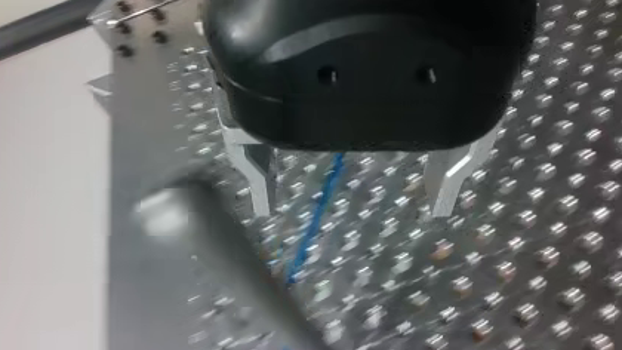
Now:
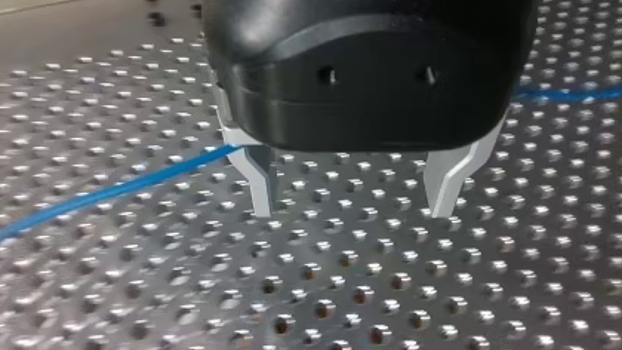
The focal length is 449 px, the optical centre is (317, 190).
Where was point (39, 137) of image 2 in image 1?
hidden
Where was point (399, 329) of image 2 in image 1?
out of view
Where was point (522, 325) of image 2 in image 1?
out of view
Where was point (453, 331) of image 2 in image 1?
out of view
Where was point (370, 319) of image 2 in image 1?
out of view
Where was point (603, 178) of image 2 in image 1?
out of view
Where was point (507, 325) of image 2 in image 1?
out of view
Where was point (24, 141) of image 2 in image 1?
hidden
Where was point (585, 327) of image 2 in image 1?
out of view
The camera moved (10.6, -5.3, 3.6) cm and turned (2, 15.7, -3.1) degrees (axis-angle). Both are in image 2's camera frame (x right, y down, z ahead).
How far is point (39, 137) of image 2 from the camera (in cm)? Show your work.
Match in image 1: hidden, so can't triangulate
Depth by eye ≈ 26.0 cm
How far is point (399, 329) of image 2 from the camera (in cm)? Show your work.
Match in image 1: out of view, so can't triangulate
Depth by eye ≈ 20.8 cm
